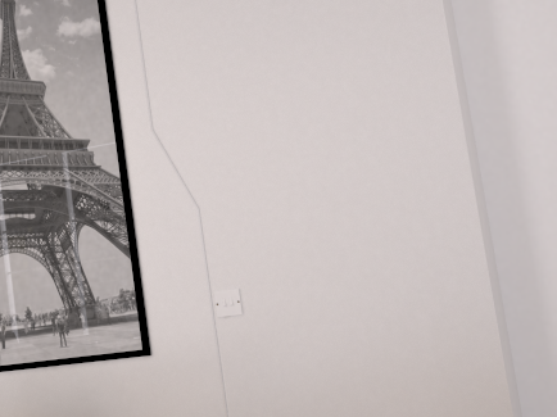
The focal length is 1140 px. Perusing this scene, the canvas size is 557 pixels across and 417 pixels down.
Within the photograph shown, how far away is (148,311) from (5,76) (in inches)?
49.0

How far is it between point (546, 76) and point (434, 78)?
0.43 metres

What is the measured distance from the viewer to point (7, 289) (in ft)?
16.8

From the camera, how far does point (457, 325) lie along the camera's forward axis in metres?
4.38

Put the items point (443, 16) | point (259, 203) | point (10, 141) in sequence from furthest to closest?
point (10, 141)
point (259, 203)
point (443, 16)

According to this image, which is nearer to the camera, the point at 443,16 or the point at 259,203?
the point at 443,16

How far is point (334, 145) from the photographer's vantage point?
453 cm

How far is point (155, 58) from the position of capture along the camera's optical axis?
482 cm

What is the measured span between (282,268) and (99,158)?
95 centimetres

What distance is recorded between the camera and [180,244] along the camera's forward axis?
15.7 ft

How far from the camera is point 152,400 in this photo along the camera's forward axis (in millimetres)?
4876

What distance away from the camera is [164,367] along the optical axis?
4.85 metres

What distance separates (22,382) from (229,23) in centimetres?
183

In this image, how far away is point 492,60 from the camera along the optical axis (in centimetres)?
445

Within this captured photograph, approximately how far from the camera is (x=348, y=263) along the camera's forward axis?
453 centimetres

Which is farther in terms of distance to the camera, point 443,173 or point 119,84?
point 119,84

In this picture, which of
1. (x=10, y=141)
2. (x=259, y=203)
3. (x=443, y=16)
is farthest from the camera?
(x=10, y=141)

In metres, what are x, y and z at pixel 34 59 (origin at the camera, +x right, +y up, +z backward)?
(-1.09, 0.66, -5.02)

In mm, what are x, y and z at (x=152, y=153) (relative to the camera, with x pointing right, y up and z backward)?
(-538, 235, -4840)

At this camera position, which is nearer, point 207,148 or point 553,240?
point 553,240

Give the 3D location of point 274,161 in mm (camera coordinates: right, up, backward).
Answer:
(-18, 194, -4633)

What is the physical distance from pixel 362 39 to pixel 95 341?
5.68 feet

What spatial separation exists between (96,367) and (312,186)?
125cm
